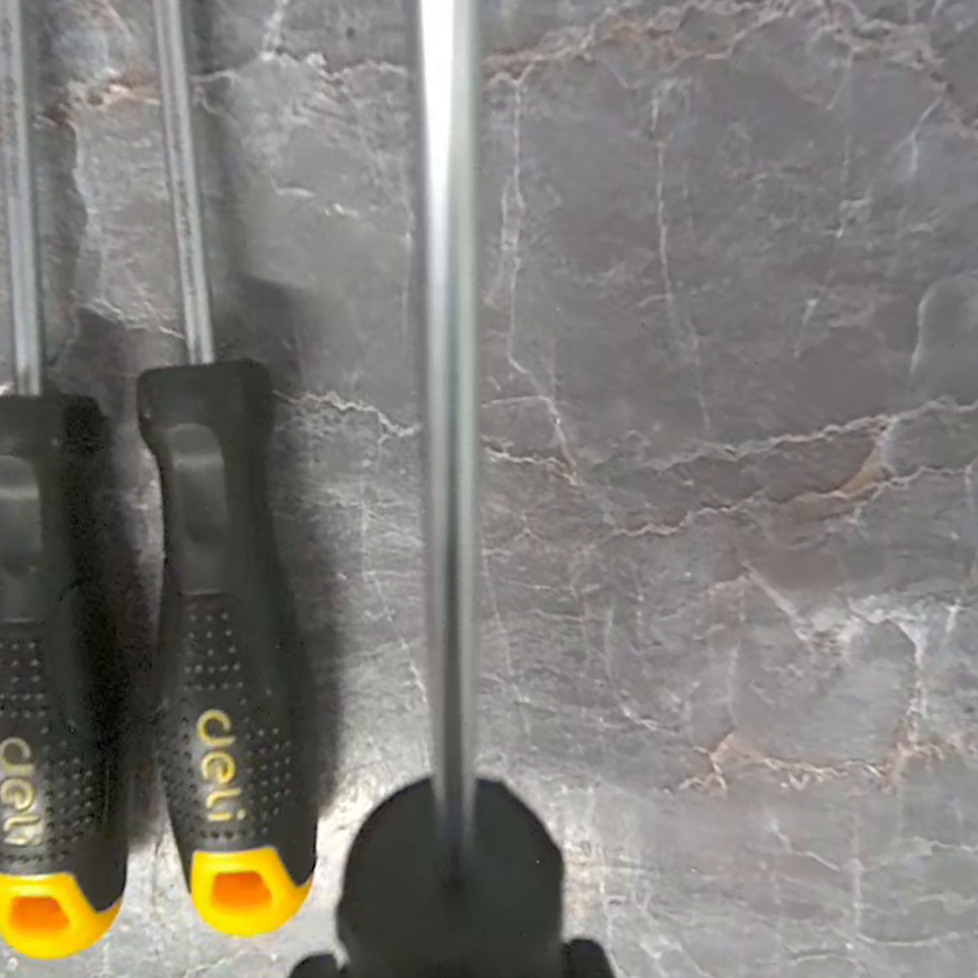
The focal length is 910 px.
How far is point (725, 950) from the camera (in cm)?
16.9
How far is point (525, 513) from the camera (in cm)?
15.5
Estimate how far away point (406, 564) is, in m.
0.158
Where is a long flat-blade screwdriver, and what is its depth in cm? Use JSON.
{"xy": [238, 764], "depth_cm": 13.9}
